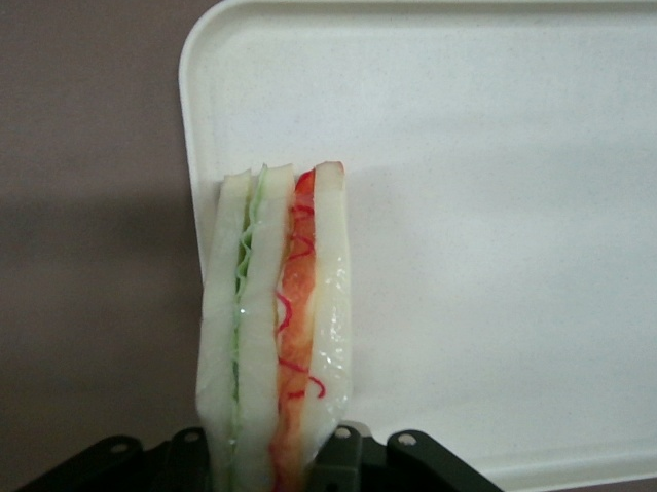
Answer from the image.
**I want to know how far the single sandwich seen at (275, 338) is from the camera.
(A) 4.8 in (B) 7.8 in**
(A)

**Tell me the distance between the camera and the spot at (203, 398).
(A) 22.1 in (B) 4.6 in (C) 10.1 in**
(B)

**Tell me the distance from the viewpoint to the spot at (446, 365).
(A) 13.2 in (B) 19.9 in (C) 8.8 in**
(C)

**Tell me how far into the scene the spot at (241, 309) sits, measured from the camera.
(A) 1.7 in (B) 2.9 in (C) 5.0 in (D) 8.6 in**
(C)

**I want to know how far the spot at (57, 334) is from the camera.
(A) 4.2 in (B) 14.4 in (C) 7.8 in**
(C)

